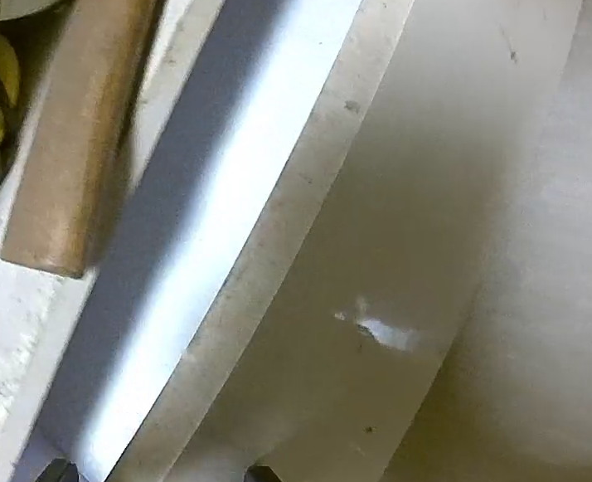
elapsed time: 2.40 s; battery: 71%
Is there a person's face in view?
No, there is no face in view.
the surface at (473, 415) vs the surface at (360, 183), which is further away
the surface at (473, 415)
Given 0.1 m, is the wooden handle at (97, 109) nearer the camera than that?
no
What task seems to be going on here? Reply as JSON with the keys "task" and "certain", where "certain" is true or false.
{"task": "unclear, perhaps moving the gripper over or into an open drawer or container", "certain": false}
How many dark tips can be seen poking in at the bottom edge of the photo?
Two dark tips
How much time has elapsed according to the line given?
The elapsed time is 2.40 s.
